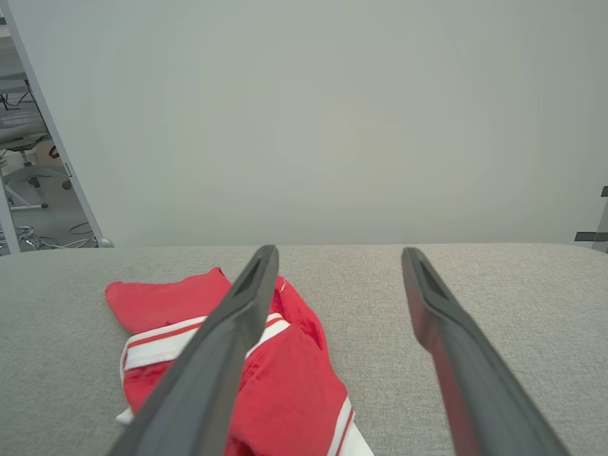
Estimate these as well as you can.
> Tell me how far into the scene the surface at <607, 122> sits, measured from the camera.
17.9 inches
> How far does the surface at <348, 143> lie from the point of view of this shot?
23.2 inches
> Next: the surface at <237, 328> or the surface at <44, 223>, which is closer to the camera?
The surface at <237, 328>
